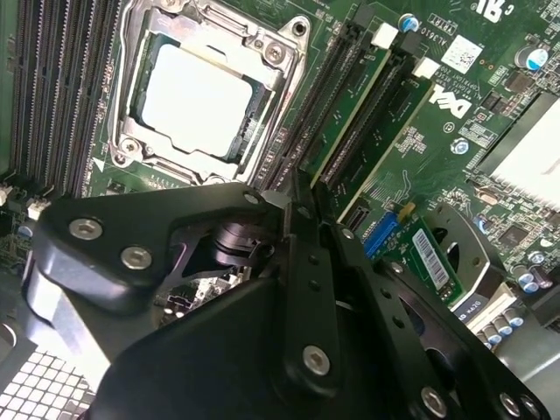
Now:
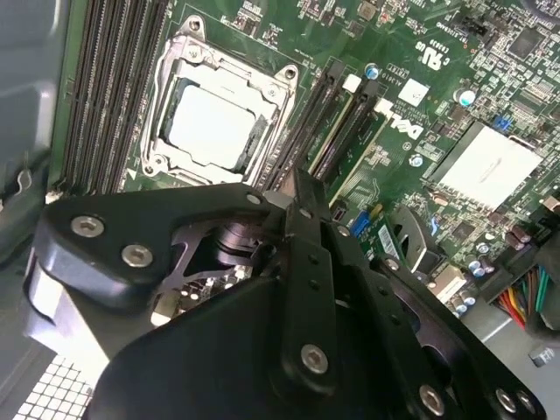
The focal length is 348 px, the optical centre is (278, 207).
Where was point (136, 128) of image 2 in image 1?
[100, 104]
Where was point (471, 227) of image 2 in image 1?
[523, 231]
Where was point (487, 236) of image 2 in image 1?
[543, 243]
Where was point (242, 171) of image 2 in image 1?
[237, 161]
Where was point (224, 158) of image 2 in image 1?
[213, 144]
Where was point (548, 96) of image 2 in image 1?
out of view
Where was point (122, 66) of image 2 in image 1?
[77, 19]
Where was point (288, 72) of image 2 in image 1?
[296, 26]
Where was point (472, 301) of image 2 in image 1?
[520, 322]
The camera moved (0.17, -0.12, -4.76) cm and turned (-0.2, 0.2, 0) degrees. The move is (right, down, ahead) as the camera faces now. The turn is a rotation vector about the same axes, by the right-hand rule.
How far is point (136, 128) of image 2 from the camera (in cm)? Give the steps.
In image 1: (100, 104)
Lens distortion: small
Without the rotation = (100, 104) rotated by (0.2, -0.2, 0) degrees = (98, 102)
Disparity in x = 98 - 136 = -38 px
Pixels from centre = 98 - 278 = -180 px
Depth = (focal length × move right - pixels from centre × move ahead) / disparity = (348 × 0.17 - (-180) × (-4.76)) / (-38) = (59.16 - 856.8) / (-38) = -797.64 / (-38) = 21.0 cm
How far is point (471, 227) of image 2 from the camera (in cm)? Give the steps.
In image 1: (523, 231)
Lens distortion: small
Without the rotation = (523, 231) rotated by (0.2, -0.2, 0) degrees = (521, 230)
Disparity in x = 521 - 471 = 50 px
Pixels from centre = 521 - 278 = 243 px
Depth = (focal length × move right - pixels from centre × move ahead) / disparity = (348 × 0.17 - 243 × (-4.76)) / 50 = (59.16 - (-1156.68)) / 50 = 1215.84 / 50 = 24.3 cm
